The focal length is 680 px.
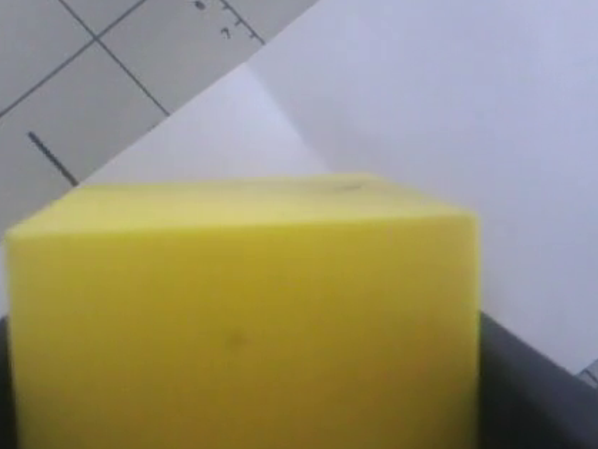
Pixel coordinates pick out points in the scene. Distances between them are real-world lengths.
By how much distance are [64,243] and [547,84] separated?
13.7 cm

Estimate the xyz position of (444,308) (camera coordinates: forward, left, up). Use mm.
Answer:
(101, -21, -12)

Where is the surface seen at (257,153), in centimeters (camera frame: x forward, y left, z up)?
(17.0, 1.0, 1.8)

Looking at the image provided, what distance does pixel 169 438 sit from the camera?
0.09m

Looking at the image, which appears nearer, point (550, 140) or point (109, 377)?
point (109, 377)

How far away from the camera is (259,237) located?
0.09 meters

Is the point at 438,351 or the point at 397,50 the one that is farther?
the point at 397,50

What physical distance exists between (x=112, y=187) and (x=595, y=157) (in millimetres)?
119

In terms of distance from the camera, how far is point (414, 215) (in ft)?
0.34

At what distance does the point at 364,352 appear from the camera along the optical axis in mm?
97

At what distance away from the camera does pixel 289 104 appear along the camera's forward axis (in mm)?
173

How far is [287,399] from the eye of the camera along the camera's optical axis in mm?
95

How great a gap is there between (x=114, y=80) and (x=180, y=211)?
75 millimetres

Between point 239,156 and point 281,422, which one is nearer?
point 281,422

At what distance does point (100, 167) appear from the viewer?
16.3 centimetres

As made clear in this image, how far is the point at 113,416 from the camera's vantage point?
91mm

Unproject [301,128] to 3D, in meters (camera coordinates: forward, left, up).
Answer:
(0.172, -0.001, 0.024)

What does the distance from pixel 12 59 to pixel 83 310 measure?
0.335ft

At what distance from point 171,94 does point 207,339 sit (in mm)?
93

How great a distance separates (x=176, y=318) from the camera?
3.62 inches

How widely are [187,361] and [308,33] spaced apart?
0.361 feet
